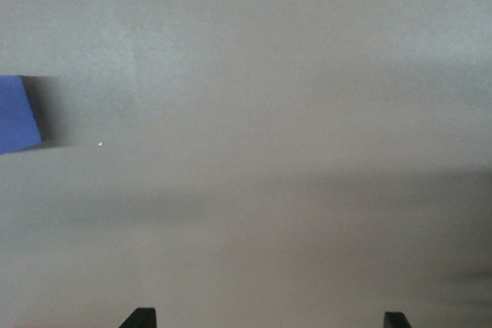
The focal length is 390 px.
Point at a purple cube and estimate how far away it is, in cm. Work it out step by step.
Position in the image: (5, 116)
Edge pixels: (8, 75), (8, 153)
Apparent size = 153 - 75 = 78 px
Real size ≈ 6.4 cm
Distance = focal length * real size / apparent size = 390 * 6.4 / 78 = 32.0 cm
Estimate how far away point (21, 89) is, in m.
0.319
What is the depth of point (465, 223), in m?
0.365
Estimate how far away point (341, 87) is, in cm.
32.7
